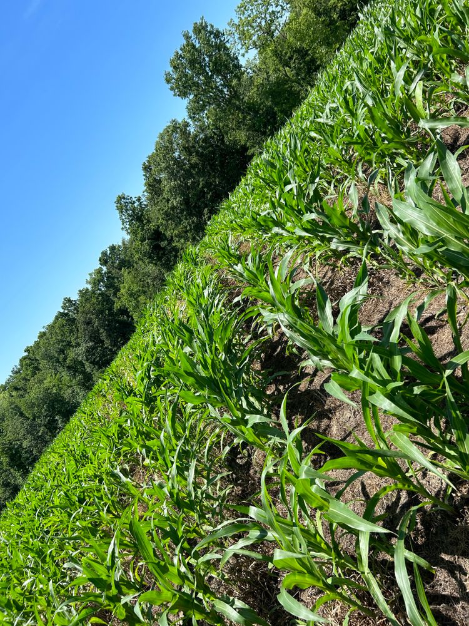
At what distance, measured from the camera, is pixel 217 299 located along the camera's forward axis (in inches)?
134

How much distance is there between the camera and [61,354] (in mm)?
51219

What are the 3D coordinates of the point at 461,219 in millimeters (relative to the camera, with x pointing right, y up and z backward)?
(752, 310, -1247)

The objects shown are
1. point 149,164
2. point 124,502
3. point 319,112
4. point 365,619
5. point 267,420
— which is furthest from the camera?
point 149,164

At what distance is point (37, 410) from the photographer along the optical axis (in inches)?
1597

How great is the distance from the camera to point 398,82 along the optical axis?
2309 mm

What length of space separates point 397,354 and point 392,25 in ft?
10.9

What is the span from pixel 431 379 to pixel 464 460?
25cm

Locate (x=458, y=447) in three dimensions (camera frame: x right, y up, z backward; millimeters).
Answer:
(663, -400, -1115)

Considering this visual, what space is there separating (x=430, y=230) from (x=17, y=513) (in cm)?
620

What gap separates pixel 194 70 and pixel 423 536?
36455 mm

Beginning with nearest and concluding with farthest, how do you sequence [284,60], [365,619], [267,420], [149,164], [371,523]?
[371,523] < [365,619] < [267,420] < [284,60] < [149,164]

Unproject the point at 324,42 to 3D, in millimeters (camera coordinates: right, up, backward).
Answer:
(6293, 18836, -26188)

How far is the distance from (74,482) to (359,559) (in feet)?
10.2

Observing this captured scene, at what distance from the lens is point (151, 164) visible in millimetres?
35406

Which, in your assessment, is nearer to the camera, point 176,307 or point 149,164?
point 176,307

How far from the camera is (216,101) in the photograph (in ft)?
105

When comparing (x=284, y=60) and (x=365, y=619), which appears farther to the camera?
(x=284, y=60)

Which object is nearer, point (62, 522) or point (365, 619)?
point (365, 619)

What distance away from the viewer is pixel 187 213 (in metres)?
32.6

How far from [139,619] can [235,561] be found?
480 millimetres

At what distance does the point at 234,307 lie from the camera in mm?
3666

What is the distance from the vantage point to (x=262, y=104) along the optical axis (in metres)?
30.4
